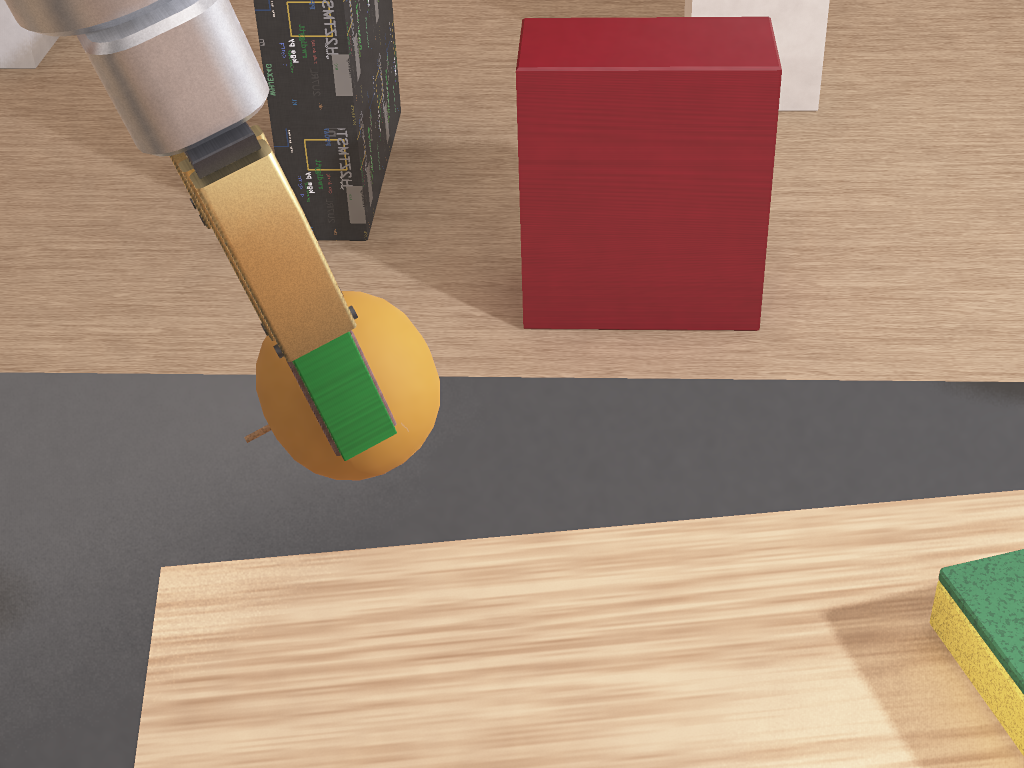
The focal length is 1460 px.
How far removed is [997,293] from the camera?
235.6 cm

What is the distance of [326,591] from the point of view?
66.2cm

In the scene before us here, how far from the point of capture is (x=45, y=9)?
41.3 centimetres

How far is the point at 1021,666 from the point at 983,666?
24 millimetres

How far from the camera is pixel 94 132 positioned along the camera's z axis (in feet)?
9.565

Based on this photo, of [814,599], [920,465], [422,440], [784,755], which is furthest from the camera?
[920,465]

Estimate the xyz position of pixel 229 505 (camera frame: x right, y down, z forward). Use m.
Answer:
(-0.138, 0.059, 0.712)

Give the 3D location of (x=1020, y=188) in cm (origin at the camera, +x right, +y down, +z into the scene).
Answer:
(91.4, -35.1, 262.7)

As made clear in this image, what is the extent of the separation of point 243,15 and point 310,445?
119.47 inches

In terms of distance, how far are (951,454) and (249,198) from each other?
430mm

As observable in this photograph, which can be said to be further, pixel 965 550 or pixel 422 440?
pixel 965 550

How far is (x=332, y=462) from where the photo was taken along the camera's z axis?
0.527 m

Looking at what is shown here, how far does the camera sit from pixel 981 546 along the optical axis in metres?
0.673

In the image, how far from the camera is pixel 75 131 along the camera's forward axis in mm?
2921

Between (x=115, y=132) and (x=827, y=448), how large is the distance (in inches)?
95.88

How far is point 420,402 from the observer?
20.82 inches

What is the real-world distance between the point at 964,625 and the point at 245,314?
74.24 inches

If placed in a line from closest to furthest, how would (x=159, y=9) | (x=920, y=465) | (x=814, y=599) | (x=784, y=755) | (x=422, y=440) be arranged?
(x=159, y=9), (x=422, y=440), (x=784, y=755), (x=814, y=599), (x=920, y=465)

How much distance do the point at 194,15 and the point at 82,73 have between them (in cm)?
291.4

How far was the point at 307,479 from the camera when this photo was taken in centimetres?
72.6

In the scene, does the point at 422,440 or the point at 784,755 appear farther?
the point at 784,755

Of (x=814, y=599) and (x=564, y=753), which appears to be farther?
(x=814, y=599)

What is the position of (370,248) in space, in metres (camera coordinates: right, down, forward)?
(-0.245, -0.234, 2.525)
